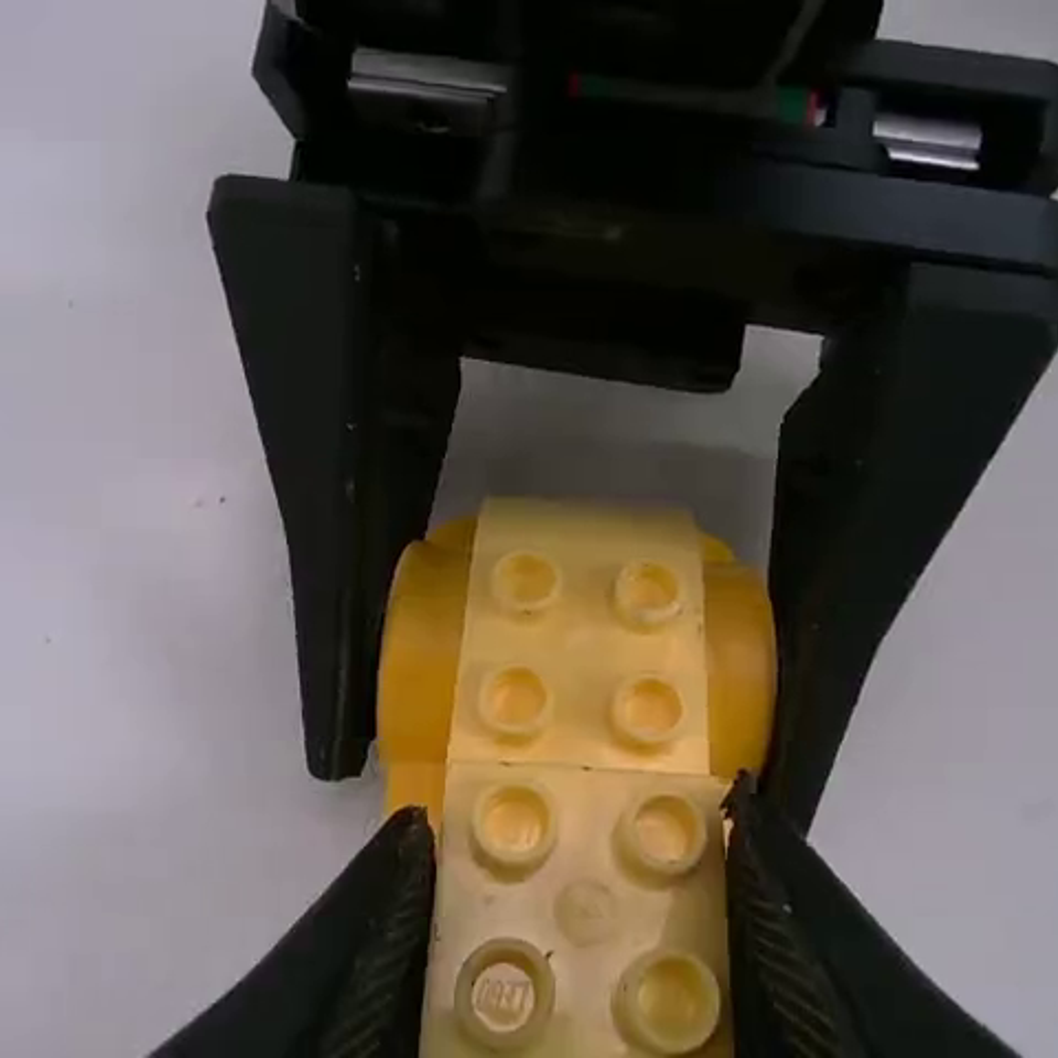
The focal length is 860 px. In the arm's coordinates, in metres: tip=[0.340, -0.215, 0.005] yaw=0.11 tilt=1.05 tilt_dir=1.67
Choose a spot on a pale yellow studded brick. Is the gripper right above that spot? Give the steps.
Pale yellow studded brick: pixel (583, 893)
Going straight down, the gripper lands at: (583, 849)
Offset right in the image: about -0.001 m
Offset up in the image: about -0.005 m
Image right, in the arm's axes = (cos(yaw), sin(yaw)) = (cos(0.11), sin(0.11)) = (0.994, 0.110)
Image up, in the arm's axes = (-sin(yaw), cos(yaw)) = (-0.110, 0.994)
Move = offset right * image right + offset up * image up = -0.001 * (0.994, 0.110) + (-0.005) * (-0.110, 0.994) = (0.000, -0.005) m
Target = tip + move = (0.340, -0.215) + (0.000, -0.005) = (0.340, -0.220) m
Distance to move = sqrt(0.000^2 + (-0.005)^2) = 0.005 m
Lined up (within 0.02 m)? 0.005 < 0.02, so yes
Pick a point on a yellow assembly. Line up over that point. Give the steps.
Yellow assembly: pixel (735, 662)
Going straight down, the gripper lands at: (583, 849)
Offset right in the image: about 0.020 m
Offset up in the image: about 0.024 m
Image right, in the arm's axes = (cos(yaw), sin(yaw)) = (cos(0.11), sin(0.11)) = (0.994, 0.110)
Image up, in the arm's axes = (-sin(yaw), cos(yaw)) = (-0.110, 0.994)
Move = offset right * image right + offset up * image up = 0.020 * (0.994, 0.110) + 0.024 * (-0.110, 0.994) = (0.017, 0.026) m
Target = tip + move = (0.340, -0.215) + (0.017, 0.026) = (0.357, -0.189) m
Distance to move = sqrt(0.017^2 + 0.026^2) = 0.031 m
Lined up before the move (within 0.02 m)? 0.031 >= 0.02, so no
